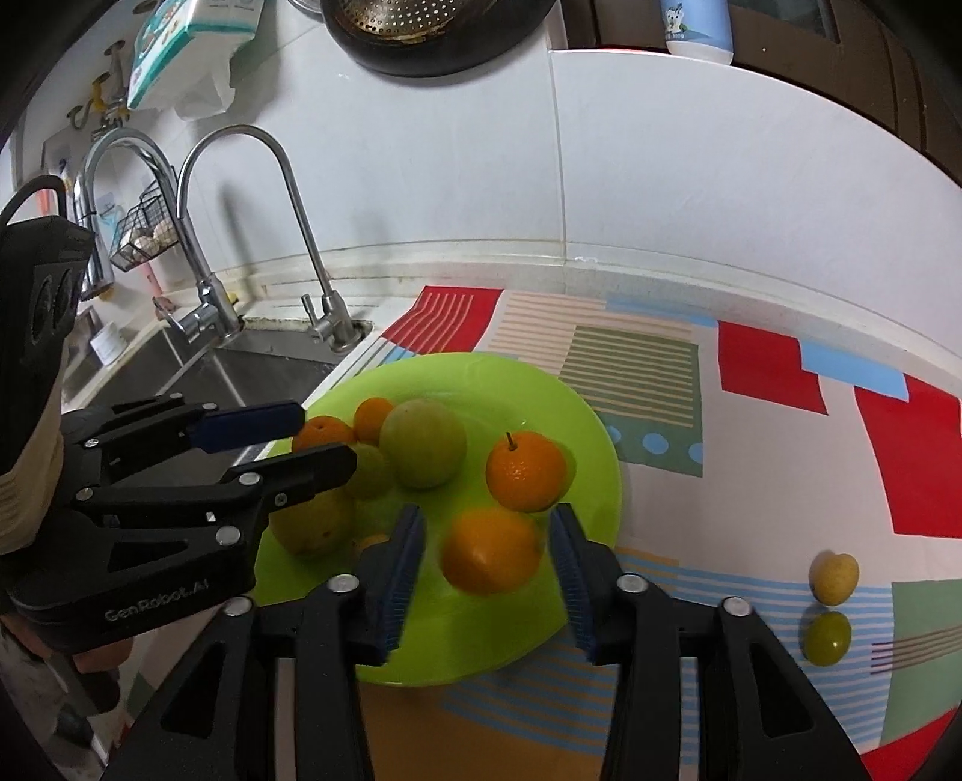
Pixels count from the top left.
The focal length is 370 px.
Prompt: At what distance from the camera does the green fruit at (422, 437) appear?
(1) 111 millimetres (2) 186 millimetres
Response: 2

Prompt: how wide the green fruit at (422, 437) is?
(1) 70 millimetres (2) 189 millimetres (3) 115 millimetres (4) 43 millimetres
Response: 4

